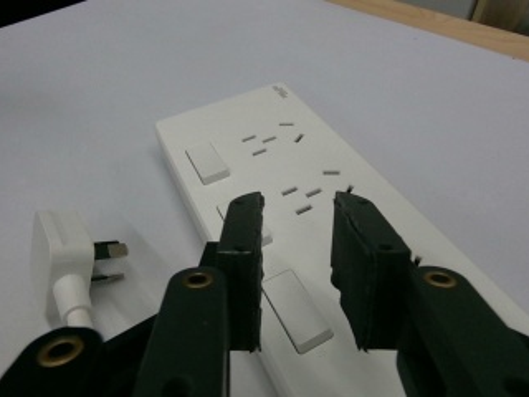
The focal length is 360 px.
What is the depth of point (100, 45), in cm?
33.1
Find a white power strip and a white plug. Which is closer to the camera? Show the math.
White power strip: at (252, 144), depth ≈ 18.8 cm
White plug: at (66, 252), depth ≈ 13.5 cm
Compare the depths: 13.5 < 18.8
Answer: white plug
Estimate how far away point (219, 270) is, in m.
0.072
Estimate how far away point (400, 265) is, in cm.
7.1
